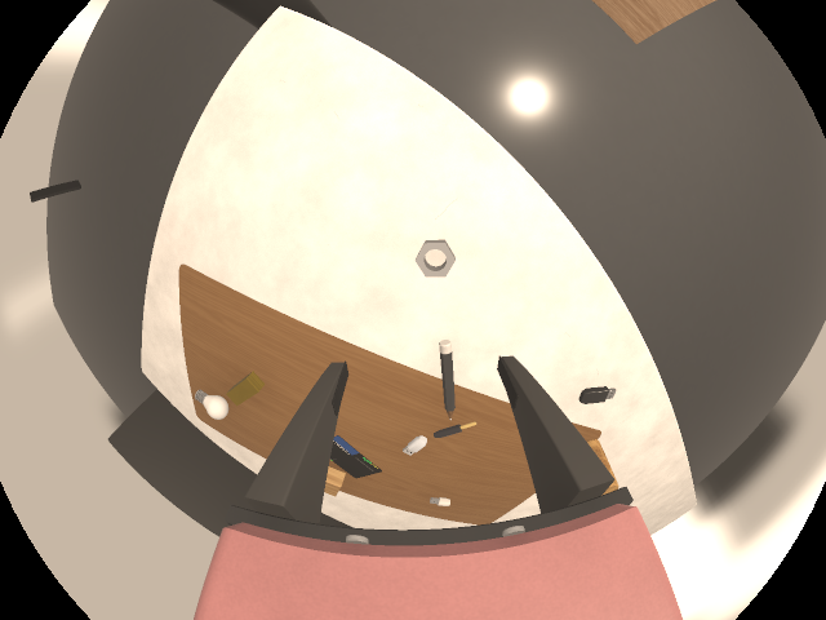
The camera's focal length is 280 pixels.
Q: In the image seen by the wrist camera, must the arm shift upward or downward to aim at the plug at (452,430)?
A: In the picture, down.
Q: sideways offset the block at (245,389) vs gripper
A: Maybe 20.0cm left.
Q: Lateral shift needed to align the end effector with the card at (351,459)?
A: Probably 8.5cm left.
Q: The nut at (435,269) or the pencil at (448,376) — which is the hand nearer to?
A: The nut — that one's closer.
